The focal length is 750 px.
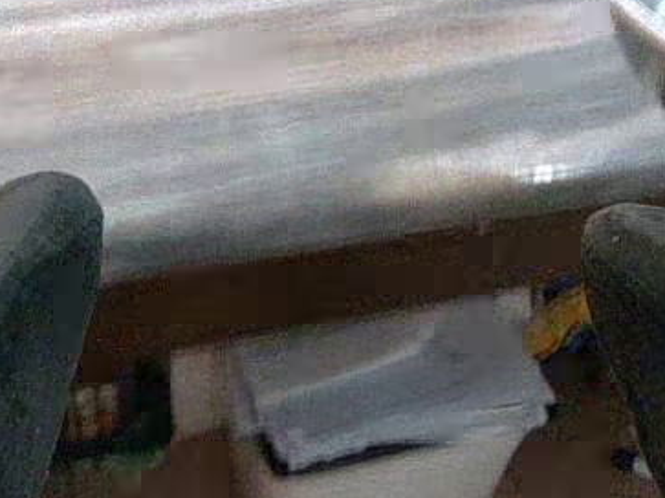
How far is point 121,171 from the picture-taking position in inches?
9.46

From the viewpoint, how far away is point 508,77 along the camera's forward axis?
0.31 meters

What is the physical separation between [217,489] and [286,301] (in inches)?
30.59

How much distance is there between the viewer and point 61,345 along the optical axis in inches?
3.32

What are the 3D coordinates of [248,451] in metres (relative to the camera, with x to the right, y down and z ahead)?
(-0.086, 0.206, 0.784)

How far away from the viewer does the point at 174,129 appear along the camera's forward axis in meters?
0.26

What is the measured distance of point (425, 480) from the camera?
831 mm

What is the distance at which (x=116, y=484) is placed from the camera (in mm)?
951

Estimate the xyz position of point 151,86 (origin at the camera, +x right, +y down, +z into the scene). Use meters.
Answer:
(-0.072, -0.064, 0.288)

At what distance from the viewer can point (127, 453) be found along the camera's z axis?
98.0 cm

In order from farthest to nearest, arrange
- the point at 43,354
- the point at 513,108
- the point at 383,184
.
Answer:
1. the point at 513,108
2. the point at 383,184
3. the point at 43,354

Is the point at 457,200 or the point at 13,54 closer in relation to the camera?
the point at 457,200

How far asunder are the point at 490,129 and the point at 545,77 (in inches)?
2.23

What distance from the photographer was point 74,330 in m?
0.09

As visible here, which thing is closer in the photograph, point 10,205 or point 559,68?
point 10,205

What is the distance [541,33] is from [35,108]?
9.21 inches

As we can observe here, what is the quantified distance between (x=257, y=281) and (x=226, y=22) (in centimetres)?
16.2

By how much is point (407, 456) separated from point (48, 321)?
739 mm

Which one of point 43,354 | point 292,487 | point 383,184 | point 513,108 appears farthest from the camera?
point 292,487

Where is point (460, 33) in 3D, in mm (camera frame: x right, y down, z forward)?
(61, -102, 350)

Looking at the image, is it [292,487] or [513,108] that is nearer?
[513,108]

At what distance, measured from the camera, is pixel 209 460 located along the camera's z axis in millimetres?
987

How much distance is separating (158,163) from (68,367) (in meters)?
0.16
